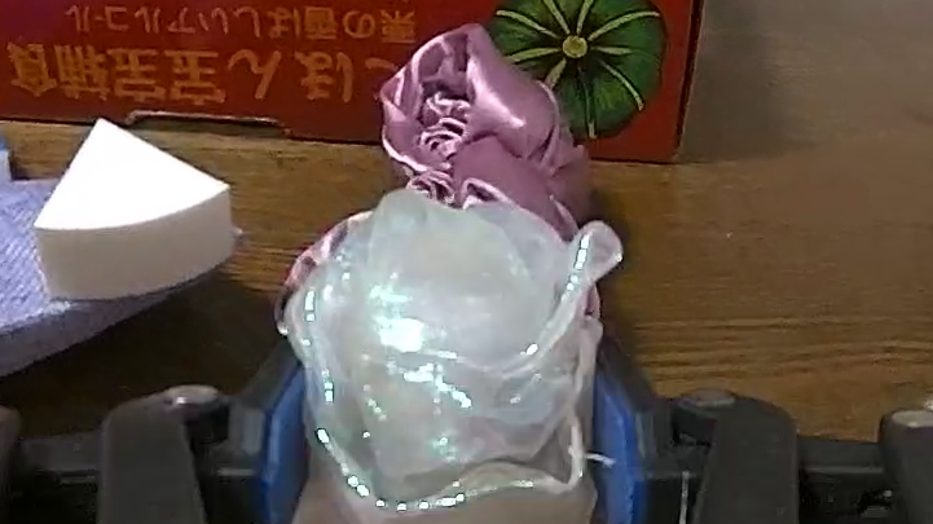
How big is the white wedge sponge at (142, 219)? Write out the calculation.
Physical span ≈ 3.5 cm
Opposite edges: (99, 299), (175, 159)
Apparent span = √((175 - 99)² + (299 - 159)²) = 159 px
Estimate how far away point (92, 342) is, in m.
0.229
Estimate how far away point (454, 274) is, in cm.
12.6
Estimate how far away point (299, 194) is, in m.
0.296
